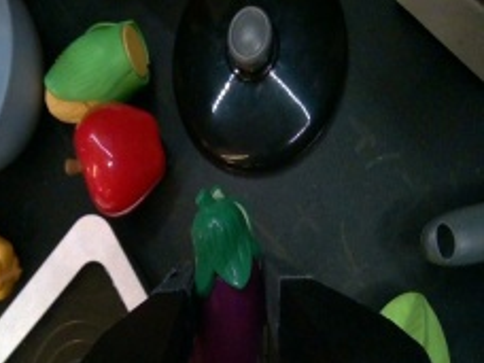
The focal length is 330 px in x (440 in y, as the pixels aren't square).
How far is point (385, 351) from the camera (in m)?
0.075
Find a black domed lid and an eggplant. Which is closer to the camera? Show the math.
Black domed lid: pixel (260, 60), depth ≈ 20.1 cm
Eggplant: pixel (226, 359), depth ≈ 12.2 cm
Comparison: 12.2 < 20.1
Closer to the camera: eggplant
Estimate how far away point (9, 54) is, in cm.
21.6
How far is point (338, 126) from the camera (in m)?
0.207
